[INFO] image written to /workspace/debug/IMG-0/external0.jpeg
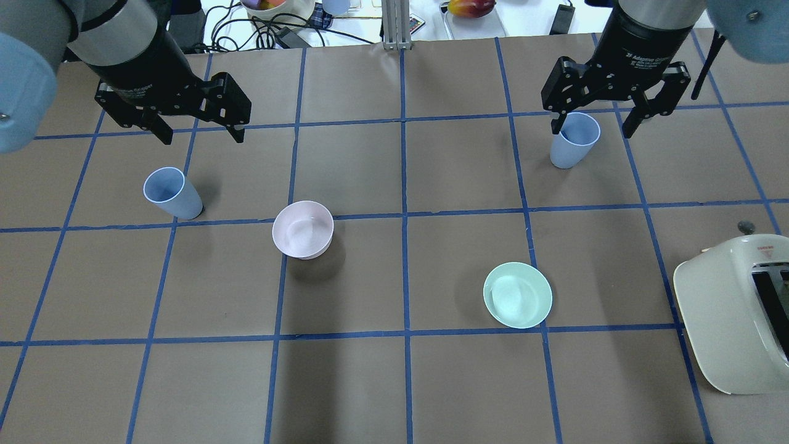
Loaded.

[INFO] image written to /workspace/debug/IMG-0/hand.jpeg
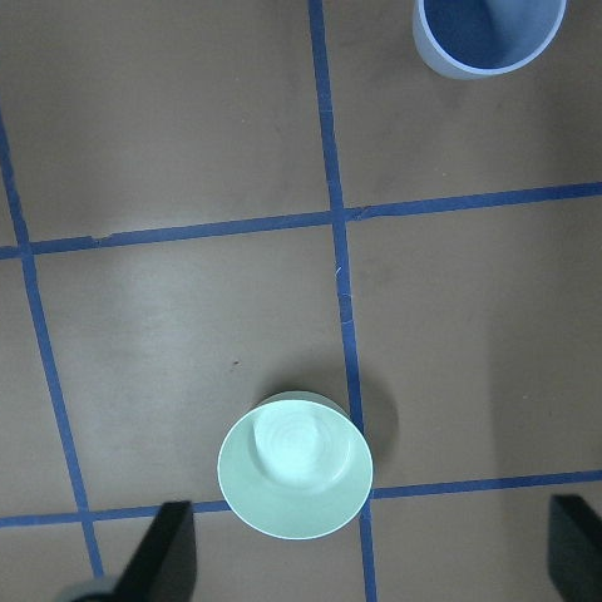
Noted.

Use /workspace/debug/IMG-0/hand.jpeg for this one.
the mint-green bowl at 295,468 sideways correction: Left by 3.8 cm.
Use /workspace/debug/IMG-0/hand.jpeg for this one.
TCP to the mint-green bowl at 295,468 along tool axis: 32.0 cm.
